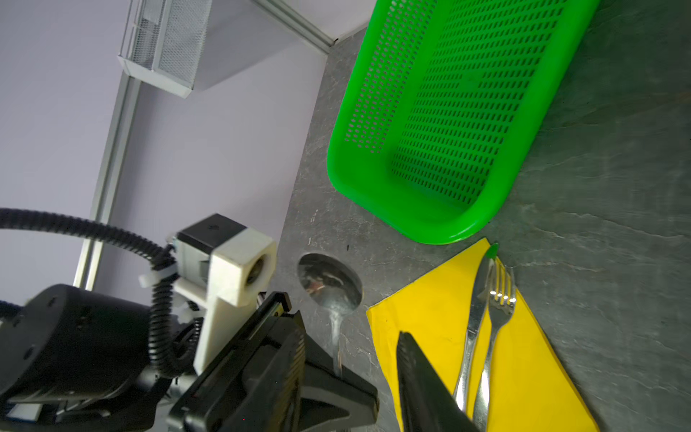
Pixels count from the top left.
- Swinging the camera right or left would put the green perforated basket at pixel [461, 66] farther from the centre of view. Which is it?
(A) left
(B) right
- A
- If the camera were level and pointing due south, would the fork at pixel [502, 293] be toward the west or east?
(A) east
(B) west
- B
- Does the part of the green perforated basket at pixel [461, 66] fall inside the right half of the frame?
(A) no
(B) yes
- B
